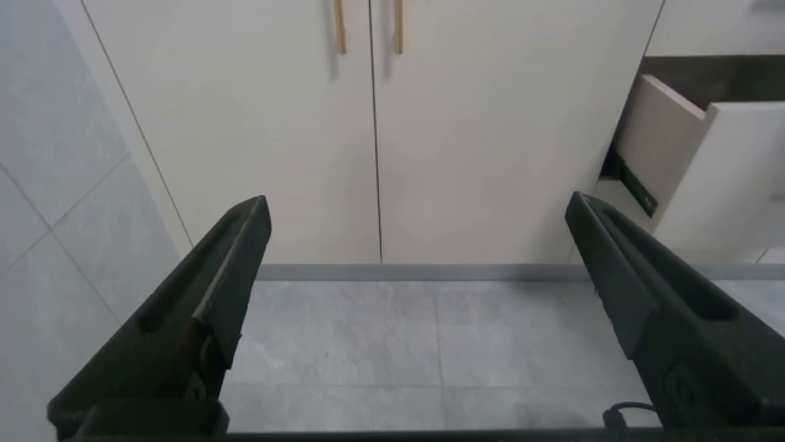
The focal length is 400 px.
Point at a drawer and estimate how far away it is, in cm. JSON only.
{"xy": [702, 141], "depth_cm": 52.0}
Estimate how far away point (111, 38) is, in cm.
59.1
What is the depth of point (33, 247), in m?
0.523
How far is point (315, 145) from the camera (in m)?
0.722
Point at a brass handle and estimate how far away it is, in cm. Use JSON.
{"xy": [341, 34], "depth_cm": 57.4}
